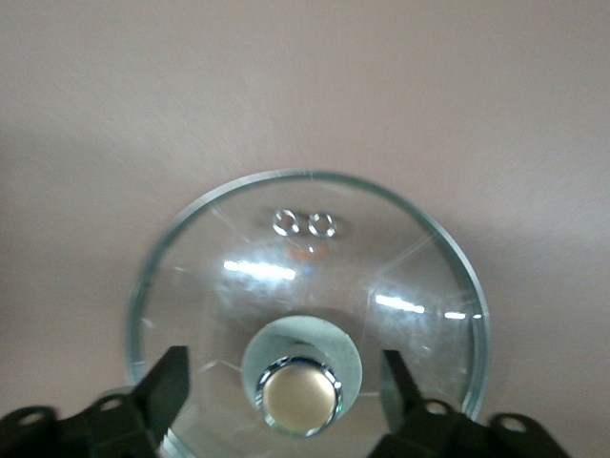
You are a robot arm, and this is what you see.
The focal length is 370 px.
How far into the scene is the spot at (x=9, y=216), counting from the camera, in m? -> 0.237 m
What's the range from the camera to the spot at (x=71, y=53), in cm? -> 22.4 cm
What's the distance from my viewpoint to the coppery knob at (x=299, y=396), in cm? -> 18.1 cm
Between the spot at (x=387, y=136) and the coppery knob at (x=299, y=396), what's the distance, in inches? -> 6.1 in
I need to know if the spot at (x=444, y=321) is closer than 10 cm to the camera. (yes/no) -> no
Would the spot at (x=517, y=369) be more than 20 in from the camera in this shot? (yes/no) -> no
